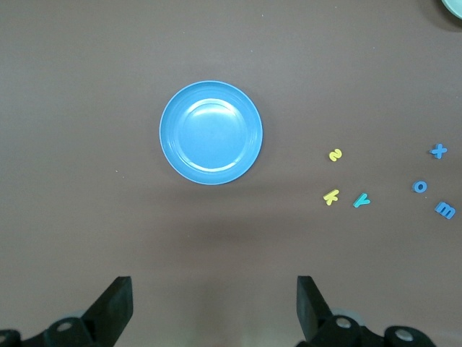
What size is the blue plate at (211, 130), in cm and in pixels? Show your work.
True size ≈ 19.8 cm
Edges: (211, 81), (211, 184)
Size in the image = 184 - 81 = 103 px
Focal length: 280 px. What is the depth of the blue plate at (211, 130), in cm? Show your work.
Depth = focal length · true size / size in the image = 280 · 19.8 / 103 = 53.8 cm
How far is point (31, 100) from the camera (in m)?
0.550
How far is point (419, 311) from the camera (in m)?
0.630
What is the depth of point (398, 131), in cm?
55.4
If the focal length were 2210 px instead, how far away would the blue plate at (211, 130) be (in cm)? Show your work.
Depth = focal length · true size / size in the image = 2210 · 19.8 / 103 = 424.8 cm
